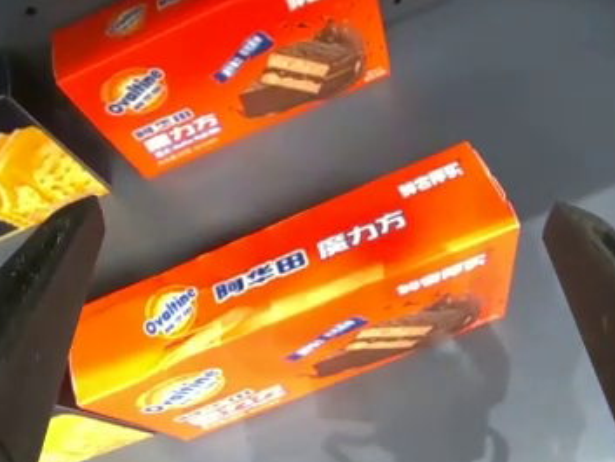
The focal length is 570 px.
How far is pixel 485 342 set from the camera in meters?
0.283

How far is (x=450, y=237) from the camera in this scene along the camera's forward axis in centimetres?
20.4

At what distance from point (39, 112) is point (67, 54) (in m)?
0.041

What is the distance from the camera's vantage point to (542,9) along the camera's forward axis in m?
0.366

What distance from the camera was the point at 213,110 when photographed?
353 millimetres

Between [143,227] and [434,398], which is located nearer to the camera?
[434,398]

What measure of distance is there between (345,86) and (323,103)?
18 mm

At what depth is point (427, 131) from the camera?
13.61 inches

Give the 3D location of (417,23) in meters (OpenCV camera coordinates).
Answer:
(0.073, -0.137, 0.387)

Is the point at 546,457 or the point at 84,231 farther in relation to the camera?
the point at 546,457

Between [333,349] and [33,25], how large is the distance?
0.243 m

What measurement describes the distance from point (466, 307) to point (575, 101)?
155 mm

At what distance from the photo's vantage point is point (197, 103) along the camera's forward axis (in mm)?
344

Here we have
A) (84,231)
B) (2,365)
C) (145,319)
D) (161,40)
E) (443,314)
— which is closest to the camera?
(2,365)

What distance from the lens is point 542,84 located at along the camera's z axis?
1.122 feet

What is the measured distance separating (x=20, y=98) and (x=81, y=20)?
0.182ft

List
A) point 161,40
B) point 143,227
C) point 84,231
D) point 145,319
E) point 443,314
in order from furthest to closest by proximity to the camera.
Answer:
point 143,227 > point 161,40 > point 443,314 > point 145,319 > point 84,231

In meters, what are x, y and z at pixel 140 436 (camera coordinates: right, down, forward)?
(-0.088, 0.109, 0.294)

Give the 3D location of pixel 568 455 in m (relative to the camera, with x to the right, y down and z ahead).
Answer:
(0.115, 0.099, 0.253)

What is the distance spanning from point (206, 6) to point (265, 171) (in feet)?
0.347

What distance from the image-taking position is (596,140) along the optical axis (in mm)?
318

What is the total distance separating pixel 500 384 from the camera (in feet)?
0.896

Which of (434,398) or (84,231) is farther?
(434,398)
